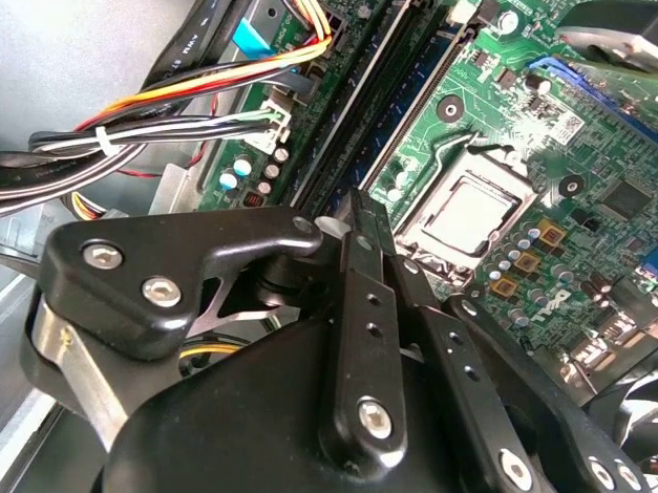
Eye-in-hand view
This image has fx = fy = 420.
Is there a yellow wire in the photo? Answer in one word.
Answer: Yes
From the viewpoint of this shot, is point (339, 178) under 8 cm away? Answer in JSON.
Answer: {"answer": false}
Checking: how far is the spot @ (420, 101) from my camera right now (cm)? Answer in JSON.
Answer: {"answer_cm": 17.3}
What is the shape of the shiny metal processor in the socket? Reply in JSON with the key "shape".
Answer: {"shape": "square"}
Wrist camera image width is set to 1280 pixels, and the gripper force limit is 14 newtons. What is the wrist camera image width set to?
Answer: The wrist camera image width is set to 1280 pixels.
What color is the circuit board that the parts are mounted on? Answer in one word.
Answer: Green
